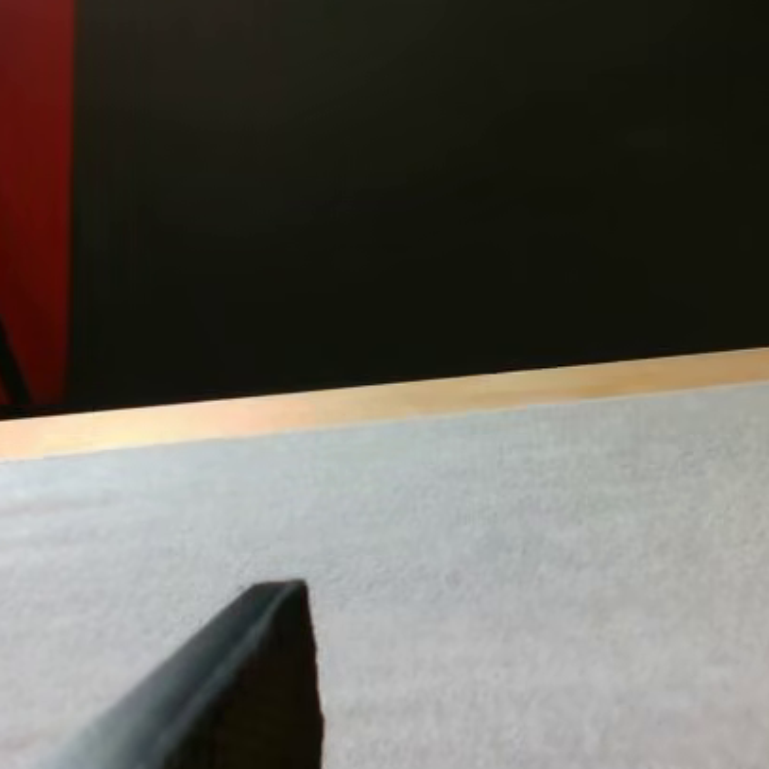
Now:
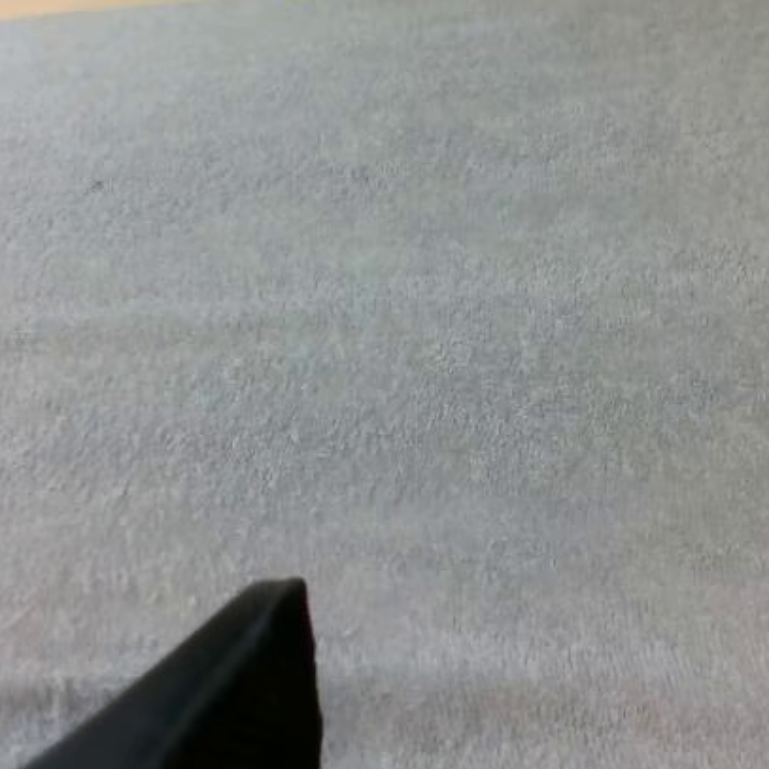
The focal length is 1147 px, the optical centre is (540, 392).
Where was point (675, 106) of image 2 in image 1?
[709, 522]
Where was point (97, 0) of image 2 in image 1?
[241, 429]
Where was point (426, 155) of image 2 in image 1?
[506, 562]
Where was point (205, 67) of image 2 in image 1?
[327, 486]
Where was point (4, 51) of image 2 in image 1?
[165, 472]
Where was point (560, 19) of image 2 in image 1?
[613, 447]
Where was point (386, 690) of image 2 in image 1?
out of view
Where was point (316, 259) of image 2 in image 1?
[417, 653]
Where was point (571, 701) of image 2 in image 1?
out of view
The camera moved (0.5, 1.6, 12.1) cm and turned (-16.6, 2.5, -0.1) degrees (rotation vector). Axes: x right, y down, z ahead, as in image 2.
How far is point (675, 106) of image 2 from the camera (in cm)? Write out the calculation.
Same point in image 1: (709, 522)
Lens distortion: small
With the camera's turn undone = (709, 522) rotated by (16.6, -2.5, 0.1) degrees = (659, 187)
Shift in y = 187 − 106 = 81 px
Pixels from centre = 187 − 392 = -205 px
Depth = (focal length × move down − pixels from centre × move ahead) / shift = (1147 × 1.6 − (-205) × 12.1) / 81 = (1835.2 − (-2480.5)) / 81 = 4315.7 / 81 = 53.3 cm
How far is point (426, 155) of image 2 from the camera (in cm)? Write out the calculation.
Same point in image 1: (506, 562)
Lens distortion: small
With the camera's turn undone = (506, 562) rotated by (16.6, -2.5, 0.1) degrees = (455, 227)
Shift in y = 227 − 155 = 72 px
Pixels from centre = 227 − 392 = -165 px
Depth = (focal length × move down − pixels from centre × move ahead) / shift = (1147 × 1.6 − (-165) × 12.1) / 72 = (1835.2 − (-1996.5)) / 72 = 3831.7 / 72 = 53.2 cm
